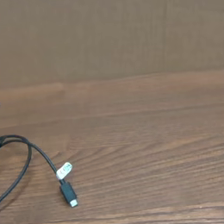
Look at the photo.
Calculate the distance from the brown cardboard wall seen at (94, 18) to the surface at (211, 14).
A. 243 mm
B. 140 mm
A.
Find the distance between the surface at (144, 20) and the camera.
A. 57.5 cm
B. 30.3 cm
A.
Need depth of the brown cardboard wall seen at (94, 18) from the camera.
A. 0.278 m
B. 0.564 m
B.
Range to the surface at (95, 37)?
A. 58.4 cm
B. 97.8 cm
A.
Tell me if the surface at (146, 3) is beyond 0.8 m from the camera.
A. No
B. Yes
A.
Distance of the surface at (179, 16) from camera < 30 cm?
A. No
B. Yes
A.
